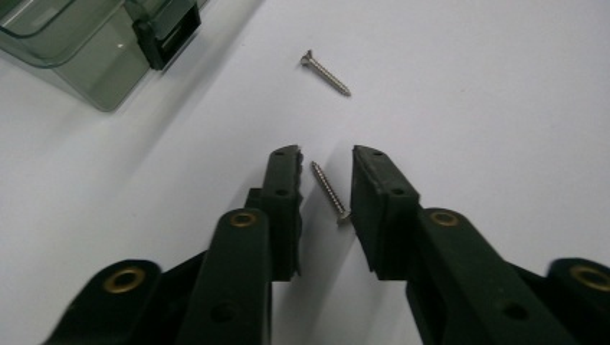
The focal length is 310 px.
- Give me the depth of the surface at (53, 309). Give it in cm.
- 9.4 cm.
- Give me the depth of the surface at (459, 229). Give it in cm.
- 6.6 cm.
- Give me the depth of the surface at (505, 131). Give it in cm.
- 12.8 cm.
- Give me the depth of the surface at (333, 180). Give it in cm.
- 11.5 cm.
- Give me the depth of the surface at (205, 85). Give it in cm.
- 12.3 cm.
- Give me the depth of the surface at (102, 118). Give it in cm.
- 11.5 cm.
